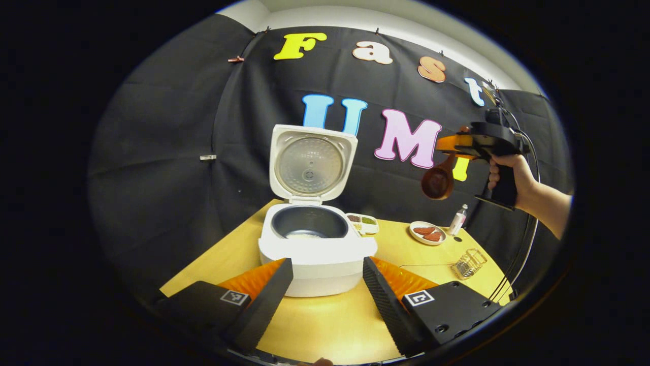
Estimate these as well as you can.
**Tell me the distance between the camera and pixel x=404, y=92. Tell me briefly.**
Somewhere near 66.6 cm.

**Tell me the distance between the camera and pixel x=255, y=295. Tell me briefly.**
Somewhere near 7.8 cm.

**Tell me the distance between the camera and pixel x=195, y=251. Tell me briefly.**
Somewhere near 67.5 cm.

**Tell me the distance between the camera and pixel x=426, y=131. Tell me briefly.**
Somewhere near 71.8 cm.

**Tell me the distance between the camera and pixel x=377, y=282. Tell me briefly.**
Somewhere near 10.0 cm.

**Tell me the distance between the camera and pixel x=266, y=117. Tell me briefly.**
Somewhere near 78.0 cm.

**What's the camera depth reading for pixel x=215, y=237? Tell me briefly.**
The depth is 86.4 cm.

